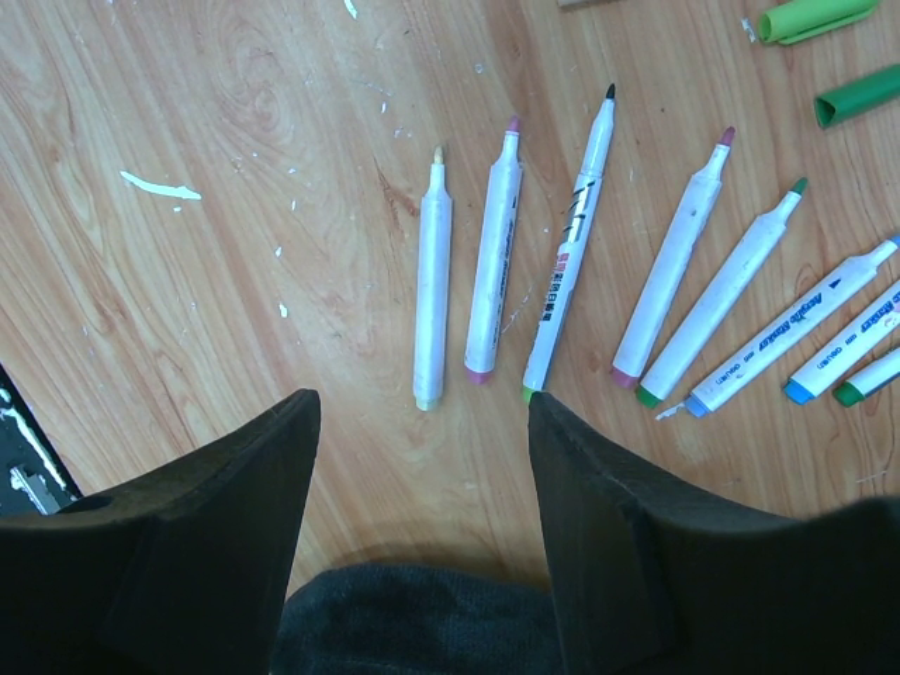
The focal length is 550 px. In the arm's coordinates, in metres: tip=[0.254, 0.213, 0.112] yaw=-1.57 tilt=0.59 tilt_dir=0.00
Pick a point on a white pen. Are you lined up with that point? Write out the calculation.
White pen: pixel (432, 291)
Going straight down, the gripper lands at: (430, 322)
Gap right in the image ≈ 0.001 m
Gap up in the image ≈ 0.013 m
Image right, in the arm's axes = (cos(yaw), sin(yaw)) = (cos(-1.57), sin(-1.57)) = (0.001, -1.000)
Image up, in the arm's axes = (-sin(yaw), cos(yaw)) = (1.000, 0.001)
Move = gap right · image right + gap up · image up = 0.001 · (0.001, -1.000) + 0.013 · (1.000, 0.001) = (0.013, -0.001) m
Target = tip + move = (0.254, 0.213) + (0.013, -0.001) = (0.267, 0.212) m
Distance to move = √(0.013² + (-0.001)²) = 0.013 m
Lined up (within 0.02 m)? 0.013 < 0.02, so yes
